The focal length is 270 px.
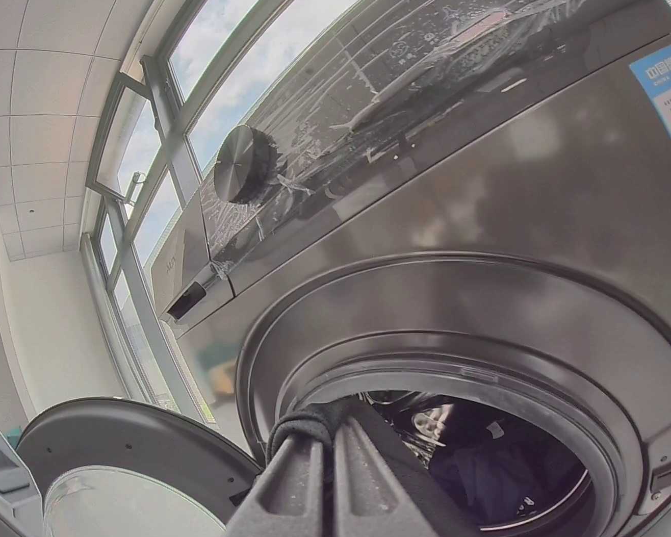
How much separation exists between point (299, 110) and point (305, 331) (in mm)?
163

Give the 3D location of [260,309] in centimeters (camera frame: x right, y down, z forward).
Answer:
(-6.4, 3.5, 21.8)

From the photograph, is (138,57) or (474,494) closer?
(474,494)

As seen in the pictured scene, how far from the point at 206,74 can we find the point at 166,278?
1.620m

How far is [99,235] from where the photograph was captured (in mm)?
2858

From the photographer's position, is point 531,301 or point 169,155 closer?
point 531,301

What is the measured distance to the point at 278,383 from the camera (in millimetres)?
244

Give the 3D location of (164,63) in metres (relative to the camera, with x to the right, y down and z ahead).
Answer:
(-1.274, -1.577, 1.465)

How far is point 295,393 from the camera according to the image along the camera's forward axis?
229mm

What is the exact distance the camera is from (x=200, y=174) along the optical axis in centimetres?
147.2

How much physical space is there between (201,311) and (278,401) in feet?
0.429

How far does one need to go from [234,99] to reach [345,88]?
1512 mm

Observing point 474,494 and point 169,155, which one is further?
point 169,155

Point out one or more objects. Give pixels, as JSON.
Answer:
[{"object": "cloth", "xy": [306, 422]}]

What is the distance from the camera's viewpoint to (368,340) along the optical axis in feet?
0.591

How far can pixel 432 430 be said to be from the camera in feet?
1.596

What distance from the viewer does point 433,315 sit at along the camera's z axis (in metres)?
0.151

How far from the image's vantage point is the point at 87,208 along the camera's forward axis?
8.140 ft
